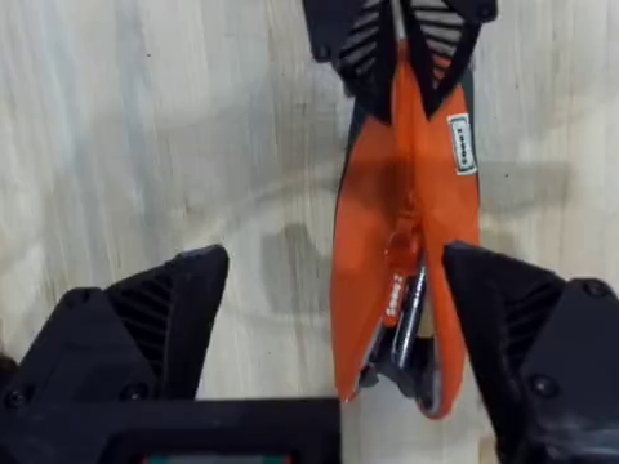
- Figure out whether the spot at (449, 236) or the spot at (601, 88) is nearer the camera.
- the spot at (449, 236)
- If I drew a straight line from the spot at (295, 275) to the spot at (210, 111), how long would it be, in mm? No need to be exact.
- ~137 millimetres
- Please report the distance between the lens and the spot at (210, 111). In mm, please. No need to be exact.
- ~350 millimetres
